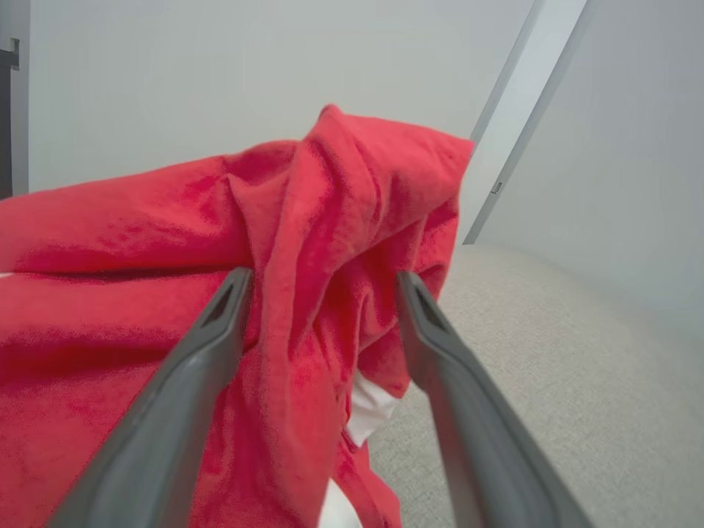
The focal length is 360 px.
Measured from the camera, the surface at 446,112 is 959 mm away.
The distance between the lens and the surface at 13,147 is 401 mm.
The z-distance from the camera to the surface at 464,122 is 1033 mm.
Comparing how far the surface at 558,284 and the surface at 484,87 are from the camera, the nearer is the surface at 558,284.
